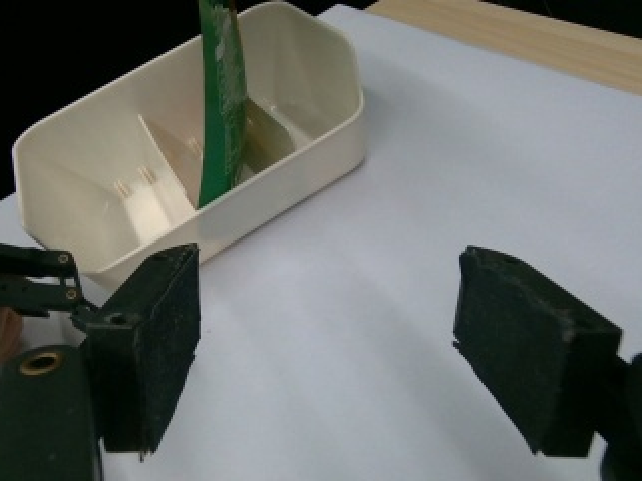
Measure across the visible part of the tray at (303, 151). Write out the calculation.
Actual size ~ 23.7 cm
Edge pixels: (35, 237), (357, 65)
Size in the image = sqrt((357 - 35)**2 + (237 - 65)**2) = 365 px
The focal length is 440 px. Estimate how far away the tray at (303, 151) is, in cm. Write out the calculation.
Depth = focal length * actual size / size in the image = 440 * 23.7 / 365 = 28.6 cm
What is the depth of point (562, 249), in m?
0.243
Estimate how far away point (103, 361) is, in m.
0.067
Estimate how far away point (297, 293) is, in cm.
28.1
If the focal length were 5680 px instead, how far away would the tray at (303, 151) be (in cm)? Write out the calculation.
Depth = focal length * actual size / size in the image = 5680 * 23.7 / 365 = 368.8 cm
